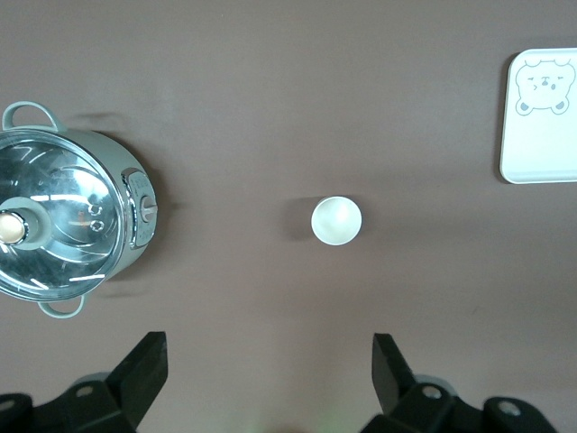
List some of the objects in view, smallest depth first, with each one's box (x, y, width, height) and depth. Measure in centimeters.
1. electric cooking pot: [0, 101, 157, 217]; 53.5 cm
2. white bowl: [311, 196, 51, 49]; 56.3 cm
3. white rectangular tray: [500, 48, 77, 135]; 60.6 cm

